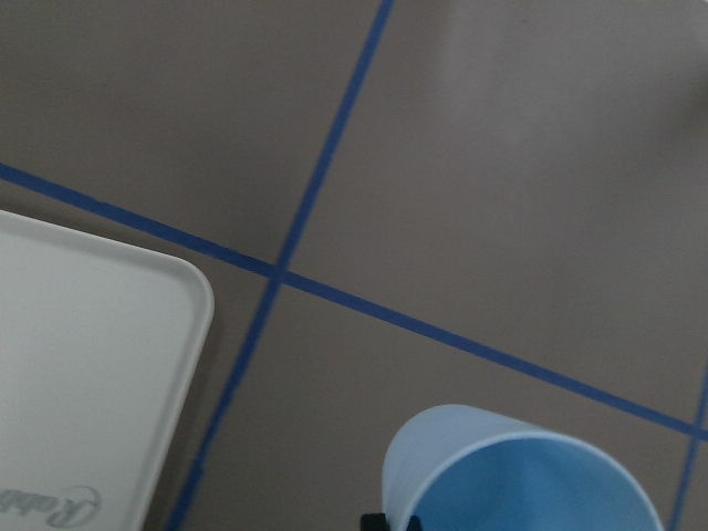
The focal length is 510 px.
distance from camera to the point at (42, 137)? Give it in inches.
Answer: 14 in.
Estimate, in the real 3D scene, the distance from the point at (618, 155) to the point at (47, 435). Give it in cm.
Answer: 50 cm.
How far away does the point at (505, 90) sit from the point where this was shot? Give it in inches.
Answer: 17 in.
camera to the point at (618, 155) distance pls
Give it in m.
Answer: 0.46 m.
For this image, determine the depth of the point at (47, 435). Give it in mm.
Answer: 326 mm.
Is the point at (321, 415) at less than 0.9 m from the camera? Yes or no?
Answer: Yes.
